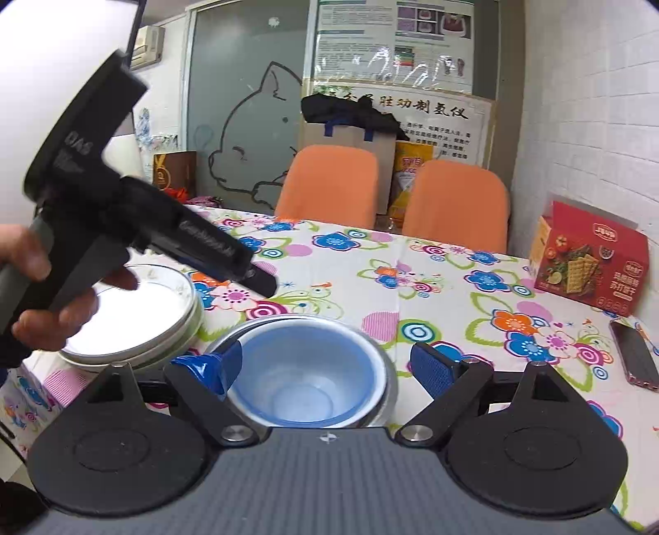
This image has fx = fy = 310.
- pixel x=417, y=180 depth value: 39.3 inches
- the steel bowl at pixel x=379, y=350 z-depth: 8.9 inches
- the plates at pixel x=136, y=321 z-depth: 11.8 inches
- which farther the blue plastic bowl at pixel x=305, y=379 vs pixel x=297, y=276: Pixel x=297, y=276
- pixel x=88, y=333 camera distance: 10.4 inches
